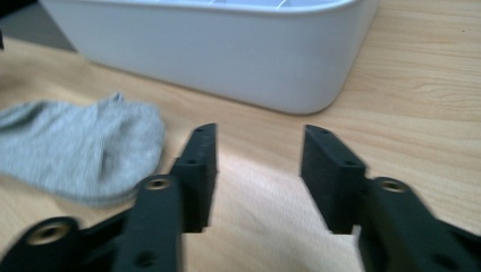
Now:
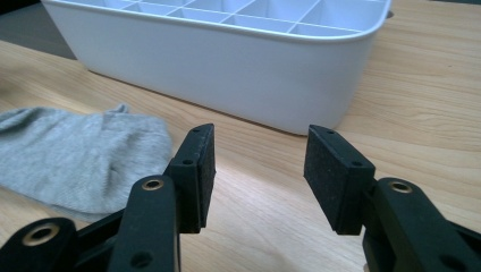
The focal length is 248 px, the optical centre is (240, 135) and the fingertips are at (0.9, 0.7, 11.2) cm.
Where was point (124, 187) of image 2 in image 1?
[118, 171]
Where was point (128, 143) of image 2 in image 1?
[122, 129]
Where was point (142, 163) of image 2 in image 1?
[135, 148]
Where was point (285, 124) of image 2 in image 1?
[279, 103]
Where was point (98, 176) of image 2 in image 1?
[92, 162]
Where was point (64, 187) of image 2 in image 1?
[64, 174]
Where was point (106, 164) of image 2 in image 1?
[100, 151]
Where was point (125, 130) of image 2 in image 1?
[119, 118]
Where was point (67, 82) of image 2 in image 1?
[70, 74]
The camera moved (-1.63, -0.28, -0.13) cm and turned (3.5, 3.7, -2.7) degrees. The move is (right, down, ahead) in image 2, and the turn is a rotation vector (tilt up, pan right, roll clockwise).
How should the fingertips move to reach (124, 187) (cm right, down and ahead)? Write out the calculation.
In image 1: (118, 171)
Lens distortion: small
Without the rotation = (118, 171) rotated by (-3.5, -3.7, 2.7) degrees = (94, 182)
Shift in x = 94 - 124 = -30 px
Pixels from centre = 94 - 240 = -146 px
Depth = (focal length × move right - pixels from centre × move ahead) / shift = (248 × (-1.63) - (-146) × (-0.13)) / (-30) = (-404.24 - 18.98) / (-30) = -423.22 / (-30) = 14.1 cm
Right of the camera = (x - centre x) × depth / focal length = (124 - 240) × 14.1 / 248 = -6.6 cm
Down from the camera = (y - centre y) × depth / focal length = (187 - 135) × 14.1 / 248 = 3.0 cm
From the fingertips = (right, down, depth) - fingertips = (-6.6, 3.0, 14.1) - (0.9, 0.7, 11.2) = (-7.5, 2.3, 2.9) cm
If I closed now, would that point be between the fingertips? no
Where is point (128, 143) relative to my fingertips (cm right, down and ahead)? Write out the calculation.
In image 1: (122, 129)
Lens distortion: small
Without the rotation = (122, 129) rotated by (-3.5, -3.7, 2.7) degrees = (102, 138)
Shift in x = 102 - 128 = -26 px
Pixels from centre = 102 - 240 = -138 px
Depth = (focal length × move right - pixels from centre × move ahead) / shift = (248 × (-1.63) - (-138) × (-0.13)) / (-26) = (-404.24 - 17.94) / (-26) = -422.18 / (-26) = 16.2 cm
Right of the camera = (x - centre x) × depth / focal length = (128 - 240) × 16.2 / 248 = -7.3 cm
Down from the camera = (y - centre y) × depth / focal length = (143 - 135) × 16.2 / 248 = 0.5 cm
From the fingertips = (right, down, depth) - fingertips = (-7.3, 0.5, 16.2) - (0.9, 0.7, 11.2) = (-8.2, -0.2, 5.0) cm
If I closed now, would that point be between the fingertips? no
